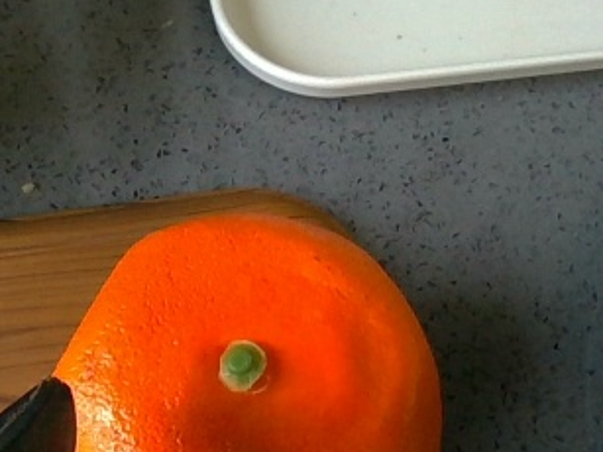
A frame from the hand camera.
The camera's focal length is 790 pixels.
The camera sees point [600, 205] at a depth of 227 mm.
Between point [570, 374] and point [556, 109], the one lying at greater depth is point [556, 109].
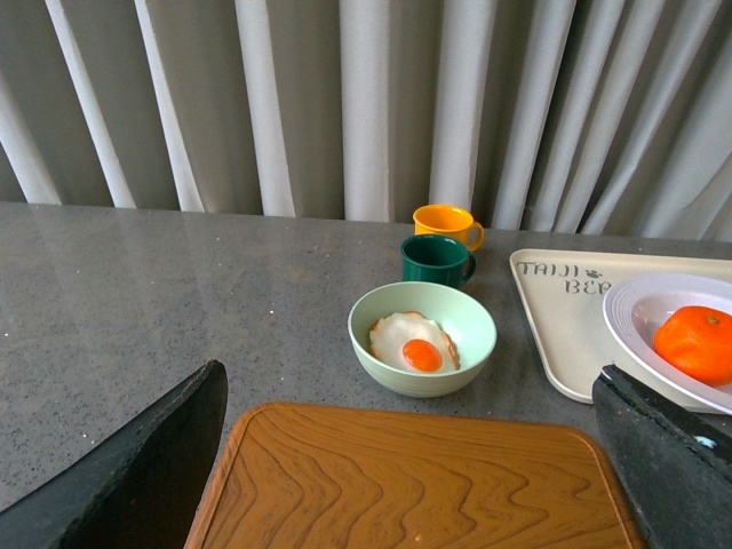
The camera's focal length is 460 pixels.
The camera sees point [183, 76] at a depth of 593 mm.
Between point [108, 279] and point [32, 326], the one lying at greater depth is point [108, 279].
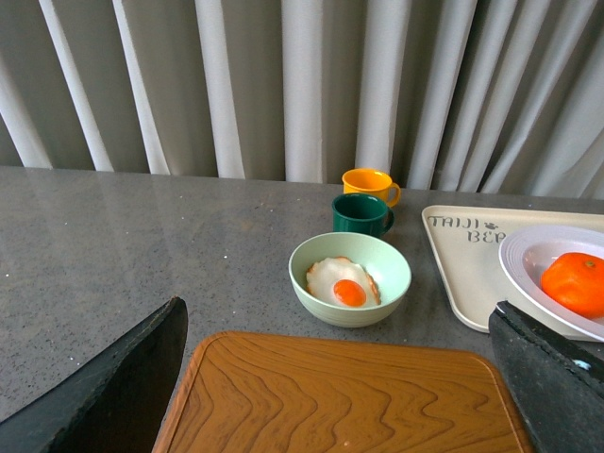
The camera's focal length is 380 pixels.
The camera sees point [405, 71] at a depth of 585 mm.
Between point [501, 364] and point [377, 60], the one lying at greater depth is point [377, 60].
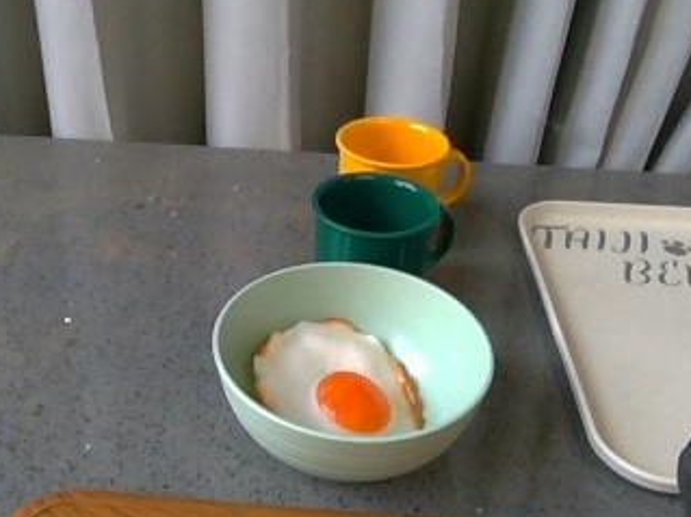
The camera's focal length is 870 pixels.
The camera sees point [497, 468] at a depth of 419 mm.
Between point [189, 461] and point [594, 63], the one lying at greater depth is point [594, 63].
